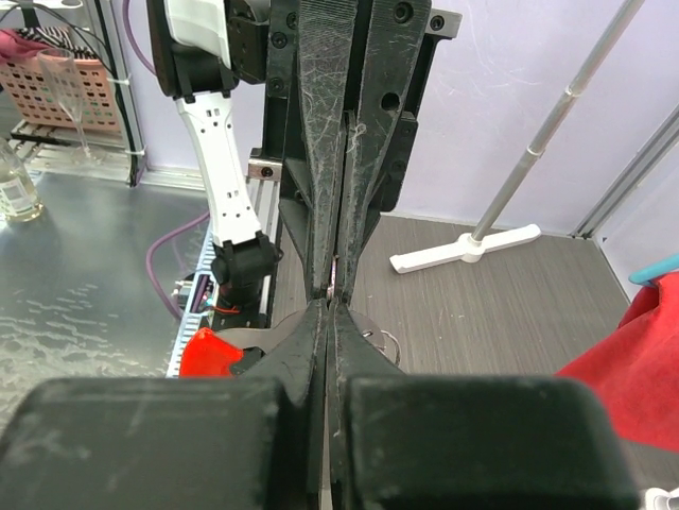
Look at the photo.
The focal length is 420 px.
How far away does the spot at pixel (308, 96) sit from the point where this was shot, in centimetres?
15.5 centimetres.

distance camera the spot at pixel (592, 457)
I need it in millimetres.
31 millimetres.

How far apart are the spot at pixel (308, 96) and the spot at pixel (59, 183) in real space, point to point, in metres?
0.832 metres.

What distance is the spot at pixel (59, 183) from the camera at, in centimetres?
79.8 centimetres.

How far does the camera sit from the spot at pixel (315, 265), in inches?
5.9 inches.

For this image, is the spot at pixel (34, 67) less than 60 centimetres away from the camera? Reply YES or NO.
NO.

